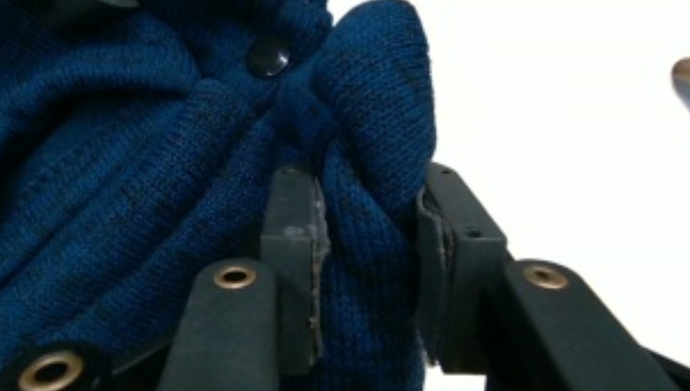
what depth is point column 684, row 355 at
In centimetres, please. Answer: roughly 20.3 cm
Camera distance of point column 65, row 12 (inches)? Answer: roughly 4.4 in
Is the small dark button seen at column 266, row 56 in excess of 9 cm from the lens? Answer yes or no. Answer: yes
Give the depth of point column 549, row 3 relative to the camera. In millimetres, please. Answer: roughly 272 mm
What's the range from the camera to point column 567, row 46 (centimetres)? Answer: roughly 26.1 cm
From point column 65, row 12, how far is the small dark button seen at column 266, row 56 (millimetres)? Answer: roughly 48 mm
